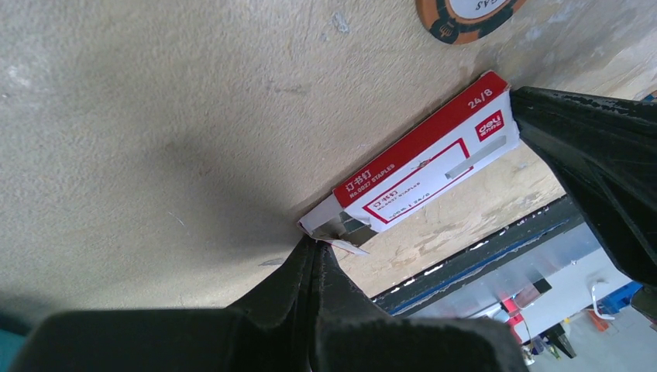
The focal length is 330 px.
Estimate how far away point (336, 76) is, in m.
0.087
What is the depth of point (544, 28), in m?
0.108
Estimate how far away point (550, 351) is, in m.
2.221
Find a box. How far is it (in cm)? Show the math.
Location: (466, 135)
Endpoints: (328, 241), (509, 103)
Apparent span = sqrt((509 - 328)^2 + (241 - 103)^2) = 228 px
Real span: about 8.4 cm
Depth = focal length * real span / apparent span = 330 * 8.4 / 228 = 12.2 cm
